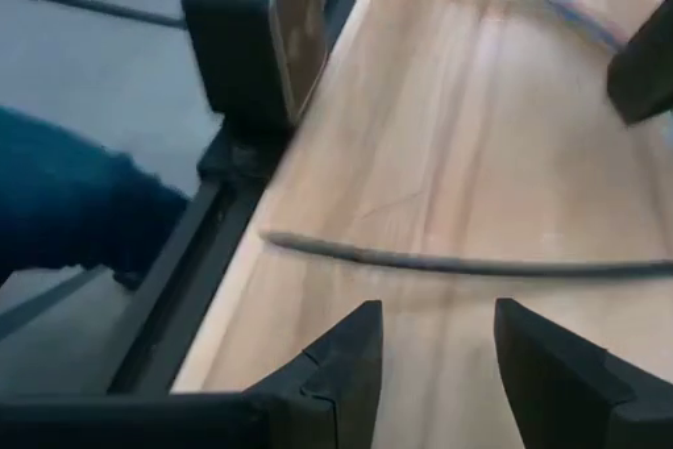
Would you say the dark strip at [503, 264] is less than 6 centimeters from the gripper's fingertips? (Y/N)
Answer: Y
